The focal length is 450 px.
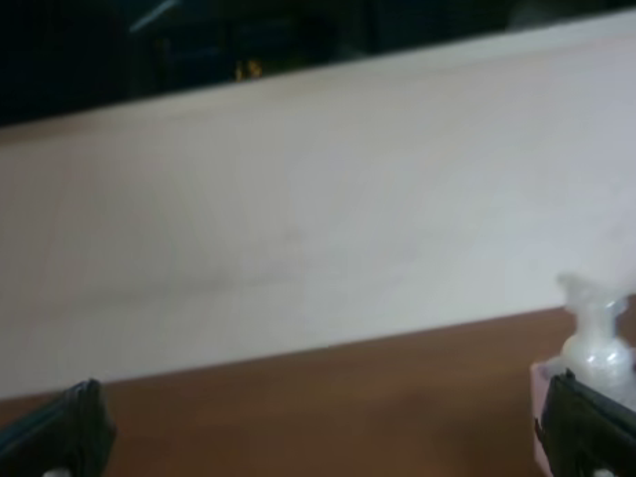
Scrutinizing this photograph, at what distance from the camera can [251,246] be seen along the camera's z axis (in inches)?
24.61

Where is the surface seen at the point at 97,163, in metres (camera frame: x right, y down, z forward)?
(-0.293, -0.100, 0.602)

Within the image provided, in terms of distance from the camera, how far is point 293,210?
24.20 inches

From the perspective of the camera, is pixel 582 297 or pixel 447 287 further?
pixel 447 287

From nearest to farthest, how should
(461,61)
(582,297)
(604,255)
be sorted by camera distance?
1. (582,297)
2. (461,61)
3. (604,255)

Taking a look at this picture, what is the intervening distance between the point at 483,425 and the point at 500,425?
0.051 ft

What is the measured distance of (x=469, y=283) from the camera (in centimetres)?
63.9

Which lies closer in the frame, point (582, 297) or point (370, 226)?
point (582, 297)

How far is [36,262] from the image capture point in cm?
62.9

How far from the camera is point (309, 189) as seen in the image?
609 mm

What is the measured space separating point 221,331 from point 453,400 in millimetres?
337

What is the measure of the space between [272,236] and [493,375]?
330 mm

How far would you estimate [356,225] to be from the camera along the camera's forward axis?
2.031 ft

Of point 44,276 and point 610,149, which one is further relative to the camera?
point 44,276

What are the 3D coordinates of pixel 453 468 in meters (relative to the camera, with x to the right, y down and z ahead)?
(0.120, 0.203, 0.389)

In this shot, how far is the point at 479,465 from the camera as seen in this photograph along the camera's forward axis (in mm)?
386

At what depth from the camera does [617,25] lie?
0.56m

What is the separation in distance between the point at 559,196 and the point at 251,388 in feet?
1.61

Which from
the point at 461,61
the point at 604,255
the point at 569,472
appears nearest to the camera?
the point at 569,472

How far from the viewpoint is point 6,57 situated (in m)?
0.63

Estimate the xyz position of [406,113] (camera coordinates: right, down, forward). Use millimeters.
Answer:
(116, -164, 586)

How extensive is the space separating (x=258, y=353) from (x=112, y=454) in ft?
0.75

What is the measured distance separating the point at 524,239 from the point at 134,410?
574 mm
